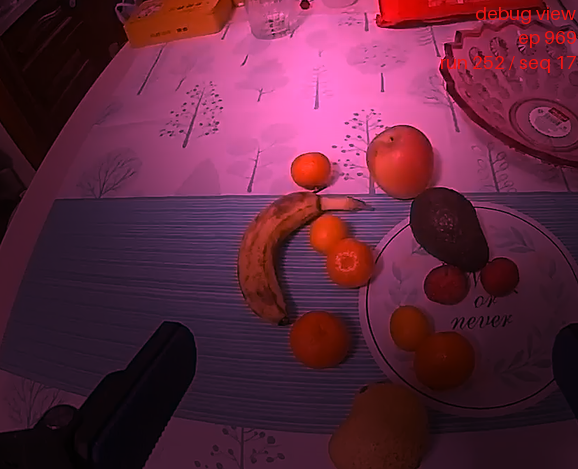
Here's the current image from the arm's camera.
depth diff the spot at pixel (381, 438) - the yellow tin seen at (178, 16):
-0.412 meters
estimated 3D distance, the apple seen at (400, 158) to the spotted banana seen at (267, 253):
0.145 meters
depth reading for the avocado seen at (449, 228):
0.332 meters
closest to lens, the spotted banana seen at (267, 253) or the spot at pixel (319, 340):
the spot at pixel (319, 340)
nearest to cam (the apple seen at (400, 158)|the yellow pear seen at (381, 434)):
the yellow pear
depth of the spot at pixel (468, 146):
0.431 meters
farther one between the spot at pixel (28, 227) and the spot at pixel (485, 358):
the spot at pixel (28, 227)
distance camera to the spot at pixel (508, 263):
0.318 meters
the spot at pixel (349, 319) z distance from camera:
0.354 meters
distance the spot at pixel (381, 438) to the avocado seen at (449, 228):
0.178 meters
